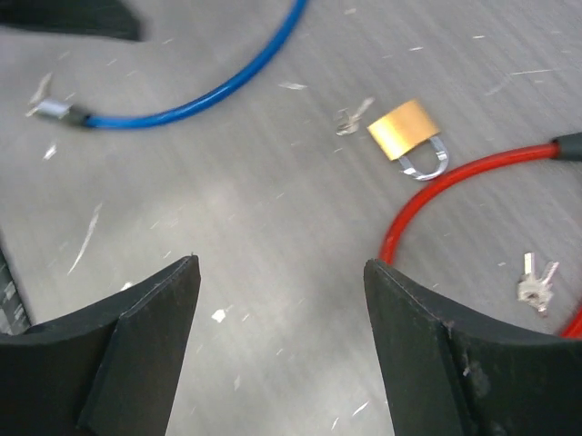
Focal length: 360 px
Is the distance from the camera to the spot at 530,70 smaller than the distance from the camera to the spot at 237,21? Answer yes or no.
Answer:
yes
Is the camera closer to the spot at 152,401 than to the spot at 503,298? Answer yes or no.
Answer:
yes
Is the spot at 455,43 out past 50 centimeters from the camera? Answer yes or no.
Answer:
no
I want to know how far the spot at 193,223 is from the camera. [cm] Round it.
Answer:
36 centimeters
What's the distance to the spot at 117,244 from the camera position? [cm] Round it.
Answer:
38 centimeters
